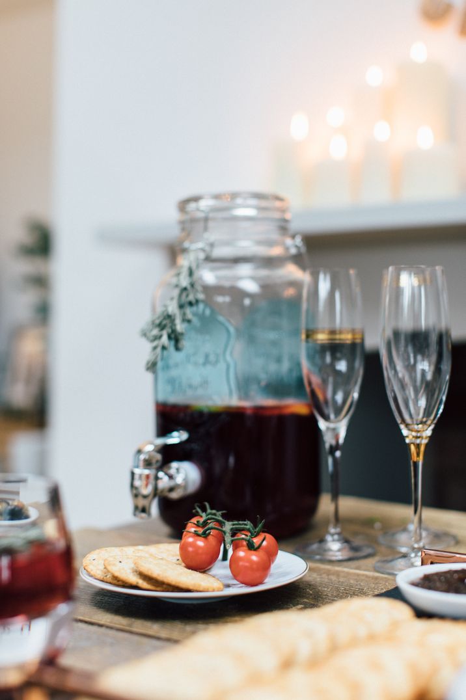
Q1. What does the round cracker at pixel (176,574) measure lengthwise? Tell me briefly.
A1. At full length, the round cracker at pixel (176,574) measures close to 2.4 inches.

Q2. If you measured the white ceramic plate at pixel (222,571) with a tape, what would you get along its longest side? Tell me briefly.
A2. Lengthwise, the white ceramic plate at pixel (222,571) comes in at around 6.1 inches.

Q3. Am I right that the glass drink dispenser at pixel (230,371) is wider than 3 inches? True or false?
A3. True.

